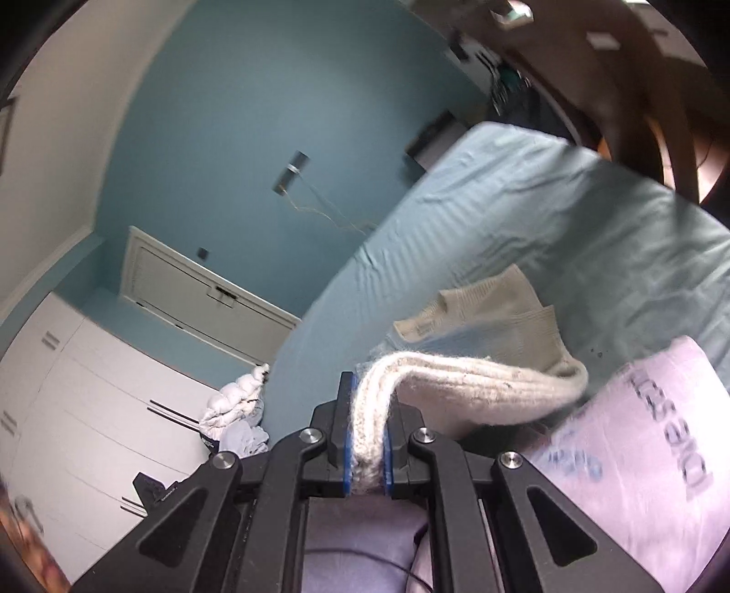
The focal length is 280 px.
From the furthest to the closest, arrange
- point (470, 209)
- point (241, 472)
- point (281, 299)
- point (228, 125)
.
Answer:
point (281, 299) → point (228, 125) → point (470, 209) → point (241, 472)

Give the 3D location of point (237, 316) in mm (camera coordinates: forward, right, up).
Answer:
(2209, -1088, -11)

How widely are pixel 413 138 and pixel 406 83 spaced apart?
0.402 meters

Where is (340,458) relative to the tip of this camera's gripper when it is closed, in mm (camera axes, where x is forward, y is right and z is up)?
(-56, -9, -4)

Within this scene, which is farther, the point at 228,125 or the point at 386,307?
the point at 228,125

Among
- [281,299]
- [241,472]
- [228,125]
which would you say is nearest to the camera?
[241,472]

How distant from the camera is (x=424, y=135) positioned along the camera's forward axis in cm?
148.1

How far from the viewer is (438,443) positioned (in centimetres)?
7.5

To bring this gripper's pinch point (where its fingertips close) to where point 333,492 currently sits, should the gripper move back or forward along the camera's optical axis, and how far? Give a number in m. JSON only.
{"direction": "back", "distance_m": 0.062}

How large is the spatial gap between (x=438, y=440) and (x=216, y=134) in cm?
195.6

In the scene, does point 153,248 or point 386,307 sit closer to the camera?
point 386,307

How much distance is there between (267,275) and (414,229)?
1.574m

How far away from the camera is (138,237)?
1.572 metres

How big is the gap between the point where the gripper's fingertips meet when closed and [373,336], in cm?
58.2

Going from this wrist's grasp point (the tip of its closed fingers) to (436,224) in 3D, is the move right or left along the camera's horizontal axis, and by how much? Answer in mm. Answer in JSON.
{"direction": "right", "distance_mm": 188}

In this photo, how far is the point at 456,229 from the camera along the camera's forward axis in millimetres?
632

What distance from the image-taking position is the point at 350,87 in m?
1.319

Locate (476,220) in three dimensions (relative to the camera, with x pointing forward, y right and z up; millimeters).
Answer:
(583, 251, 217)

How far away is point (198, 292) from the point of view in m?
1.986

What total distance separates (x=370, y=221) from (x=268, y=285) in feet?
3.073

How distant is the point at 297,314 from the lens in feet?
7.609

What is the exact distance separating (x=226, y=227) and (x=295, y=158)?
68.5 centimetres

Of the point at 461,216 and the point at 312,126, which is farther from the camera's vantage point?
the point at 312,126

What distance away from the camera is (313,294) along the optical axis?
7.303 feet

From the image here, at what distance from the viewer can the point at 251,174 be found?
1563mm

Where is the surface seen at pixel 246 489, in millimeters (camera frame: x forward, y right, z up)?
(61, -33, -48)

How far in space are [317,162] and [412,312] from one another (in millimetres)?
1455
